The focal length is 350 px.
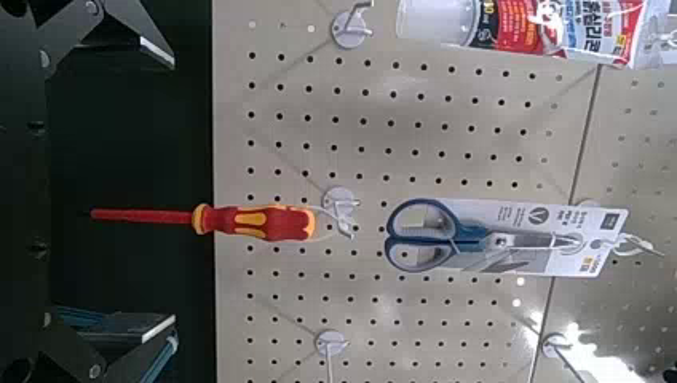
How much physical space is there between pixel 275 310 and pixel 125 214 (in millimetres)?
195

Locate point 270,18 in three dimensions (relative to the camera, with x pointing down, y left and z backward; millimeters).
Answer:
(-174, 68, -337)

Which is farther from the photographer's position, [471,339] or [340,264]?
[471,339]

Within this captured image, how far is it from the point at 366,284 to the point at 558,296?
23.6 centimetres

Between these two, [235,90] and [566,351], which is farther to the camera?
[566,351]

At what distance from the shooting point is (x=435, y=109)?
14.29 inches

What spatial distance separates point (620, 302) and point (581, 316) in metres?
0.049

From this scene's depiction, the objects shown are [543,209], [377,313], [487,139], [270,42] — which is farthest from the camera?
[377,313]

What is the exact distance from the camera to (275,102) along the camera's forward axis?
35.4cm

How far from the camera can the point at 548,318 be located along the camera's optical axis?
42.5cm

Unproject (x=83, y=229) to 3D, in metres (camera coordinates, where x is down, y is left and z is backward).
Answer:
(0.038, 0.293, -0.392)

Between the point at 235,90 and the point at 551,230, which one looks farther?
the point at 235,90

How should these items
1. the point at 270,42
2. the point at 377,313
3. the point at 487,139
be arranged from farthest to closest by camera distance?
the point at 377,313, the point at 487,139, the point at 270,42

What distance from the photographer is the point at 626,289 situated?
0.420 metres

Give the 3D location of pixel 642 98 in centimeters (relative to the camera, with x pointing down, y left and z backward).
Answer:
(-10.5, -32.4, -36.9)

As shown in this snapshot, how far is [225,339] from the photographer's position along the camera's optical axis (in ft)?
1.343

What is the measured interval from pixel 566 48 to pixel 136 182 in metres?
0.427

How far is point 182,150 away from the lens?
0.378m

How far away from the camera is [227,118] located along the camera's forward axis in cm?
35.6

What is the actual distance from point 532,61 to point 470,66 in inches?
2.60

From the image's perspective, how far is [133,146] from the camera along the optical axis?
375 mm

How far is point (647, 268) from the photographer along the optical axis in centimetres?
41.5

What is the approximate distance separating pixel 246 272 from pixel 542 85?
0.379 meters
